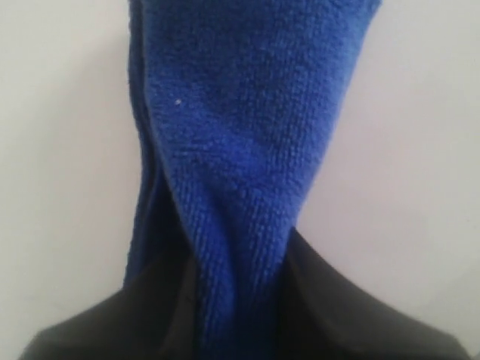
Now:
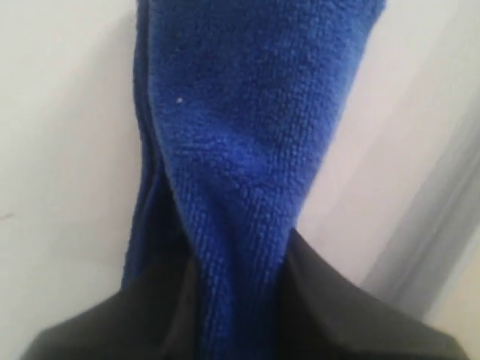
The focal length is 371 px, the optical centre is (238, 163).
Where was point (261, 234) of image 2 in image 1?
moved
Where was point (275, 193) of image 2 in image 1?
moved
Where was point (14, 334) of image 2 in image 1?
hidden
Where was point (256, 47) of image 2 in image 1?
moved
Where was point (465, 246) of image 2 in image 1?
out of view
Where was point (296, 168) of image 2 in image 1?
moved
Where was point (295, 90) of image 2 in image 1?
moved
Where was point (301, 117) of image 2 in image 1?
moved
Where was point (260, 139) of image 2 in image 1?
moved
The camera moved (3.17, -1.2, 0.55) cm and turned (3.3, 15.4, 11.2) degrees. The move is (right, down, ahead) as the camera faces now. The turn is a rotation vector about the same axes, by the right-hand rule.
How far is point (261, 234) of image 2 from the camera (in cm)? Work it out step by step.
Match in image 1: it moved, so can't triangulate
Estimated depth ≈ 9.3 cm
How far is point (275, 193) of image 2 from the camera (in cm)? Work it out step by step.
Match in image 1: it moved, so can't triangulate
Estimated depth ≈ 9.6 cm
